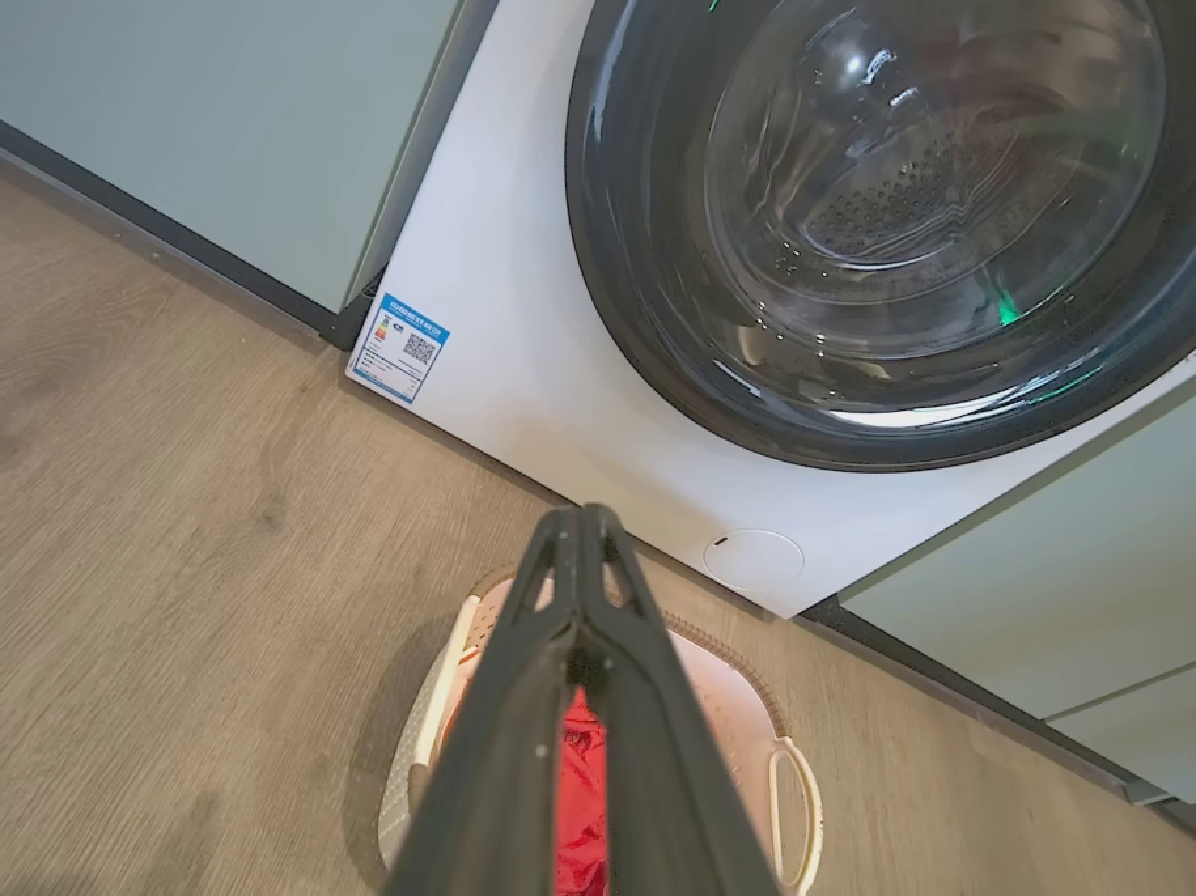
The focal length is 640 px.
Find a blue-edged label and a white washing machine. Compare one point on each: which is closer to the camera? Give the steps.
Blue-edged label: at (404, 336), depth ≈ 61.9 cm
White washing machine: at (835, 236), depth ≈ 50.4 cm
Comparison: 50.4 < 61.9
Closer: white washing machine
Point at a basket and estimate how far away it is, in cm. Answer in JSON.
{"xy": [741, 713], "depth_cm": 54.4}
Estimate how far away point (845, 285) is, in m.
0.526
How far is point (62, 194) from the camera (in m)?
0.652
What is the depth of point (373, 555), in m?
0.592
